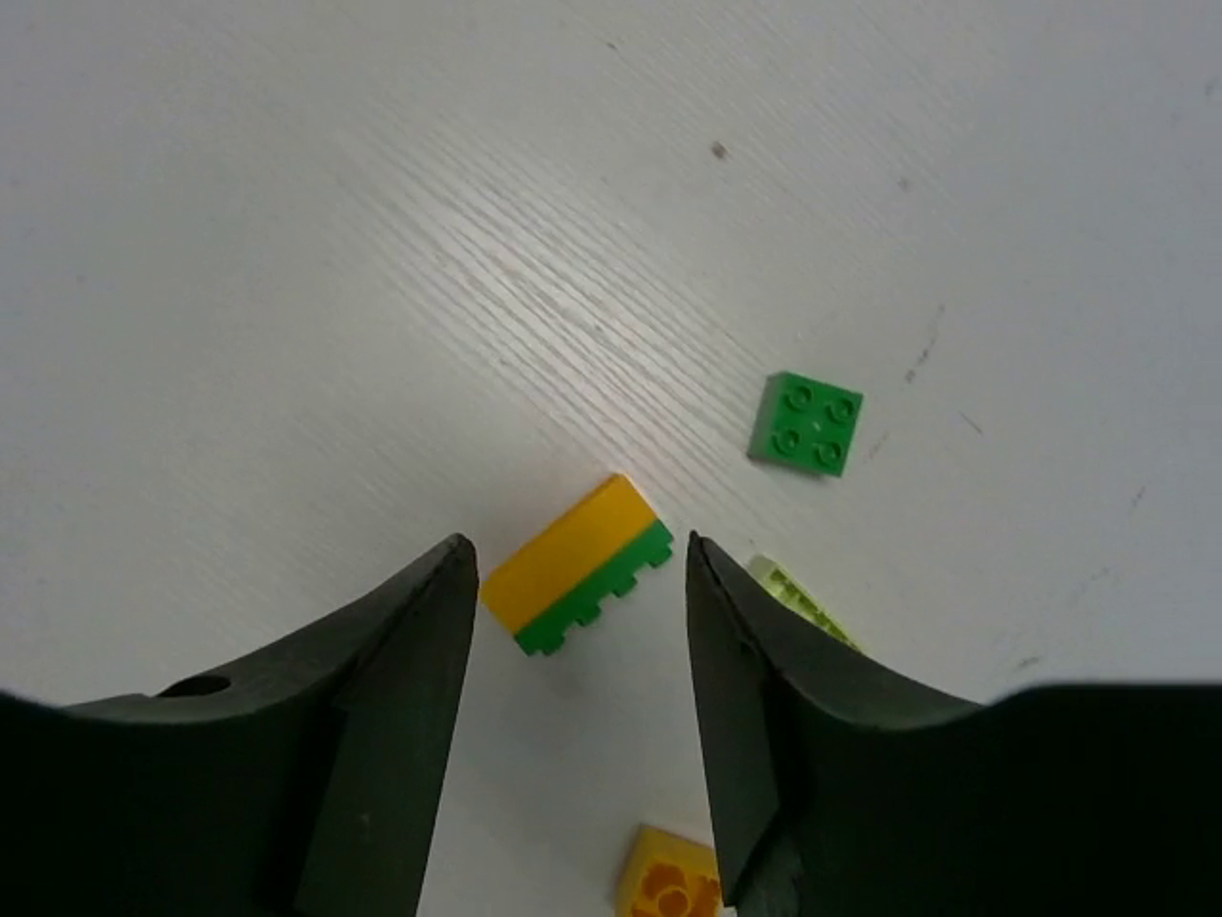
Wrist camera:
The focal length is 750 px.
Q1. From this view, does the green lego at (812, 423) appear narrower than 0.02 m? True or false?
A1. false

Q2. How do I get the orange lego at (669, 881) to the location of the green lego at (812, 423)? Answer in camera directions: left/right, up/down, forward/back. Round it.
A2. right by 0.05 m, up by 0.17 m, forward by 0.00 m

